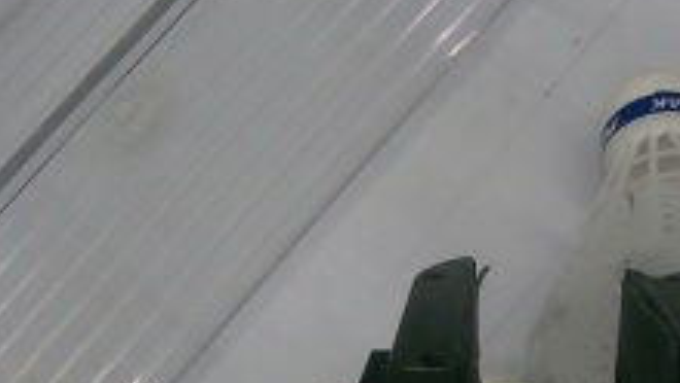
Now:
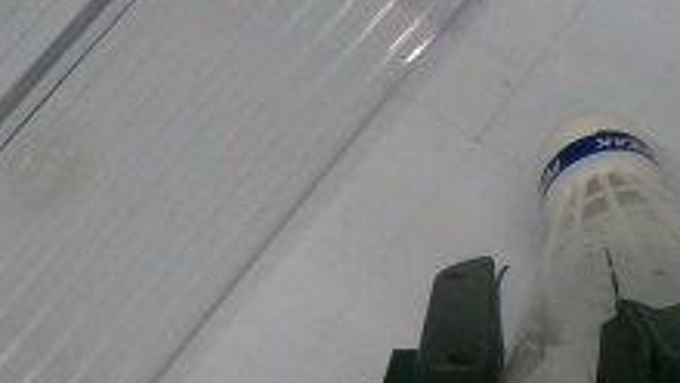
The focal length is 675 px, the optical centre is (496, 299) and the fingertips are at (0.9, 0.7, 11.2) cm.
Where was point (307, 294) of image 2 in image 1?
[379, 236]
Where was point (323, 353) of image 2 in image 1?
[392, 290]
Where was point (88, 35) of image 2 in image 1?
out of view
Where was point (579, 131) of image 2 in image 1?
[639, 90]
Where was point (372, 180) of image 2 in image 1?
[444, 131]
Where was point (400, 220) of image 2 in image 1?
[468, 169]
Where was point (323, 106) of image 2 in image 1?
[399, 61]
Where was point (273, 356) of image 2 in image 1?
[346, 292]
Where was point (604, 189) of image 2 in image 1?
[650, 153]
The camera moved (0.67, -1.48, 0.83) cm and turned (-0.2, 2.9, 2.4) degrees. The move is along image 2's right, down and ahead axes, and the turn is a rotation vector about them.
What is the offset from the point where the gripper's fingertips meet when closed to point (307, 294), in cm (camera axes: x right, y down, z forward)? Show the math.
In image 1: (379, 236)
Lens distortion: small
Corrected for the turn = (379, 236) rotated by (0.2, -2.9, -2.4) degrees = (341, 239)
Parallax in y = 239 - 294 = -55 px
Pixels from centre = 239 - 299 = -60 px
Depth = (focal length × move down - pixels from centre × move ahead) / parallax = (675 × (-1.48) - (-60) × 0.83) / (-55) = (-999 - (-49.8)) / (-55) = -949.2 / (-55) = 17.3 cm
Right of the camera = (x - centre x) × depth / focal length = (307 - 496) × 17.3 / 675 = -4.8 cm
Down from the camera = (y - centre y) × depth / focal length = (294 - 299) × 17.3 / 675 = -0.1 cm
From the fingertips = (right, down, depth) - fingertips = (-4.8, -0.1, 17.3) - (0.9, 0.7, 11.2) = (-5.7, -0.8, 6.1) cm
Would the fingertips close on that exact spot? no
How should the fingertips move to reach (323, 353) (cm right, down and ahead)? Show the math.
In image 1: (392, 290)
Lens distortion: small
Corrected for the turn = (392, 290) rotated by (0.2, -2.9, -2.4) degrees = (356, 293)
Parallax in y = 293 - 353 = -60 px
Pixels from centre = 293 - 299 = -6 px
Depth = (focal length × move down - pixels from centre × move ahead) / parallax = (675 × (-1.48) - (-6) × 0.83) / (-60) = (-999 - (-4.98)) / (-60) = -994.02 / (-60) = 16.6 cm
Right of the camera = (x - centre x) × depth / focal length = (323 - 496) × 16.6 / 675 = -4.3 cm
Down from the camera = (y - centre y) × depth / focal length = (353 - 299) × 16.6 / 675 = 1.3 cm
From the fingertips = (right, down, depth) - fingertips = (-4.3, 1.3, 16.6) - (0.9, 0.7, 11.2) = (-5.2, 0.6, 5.4) cm
Would the fingertips close on that exact spot? no
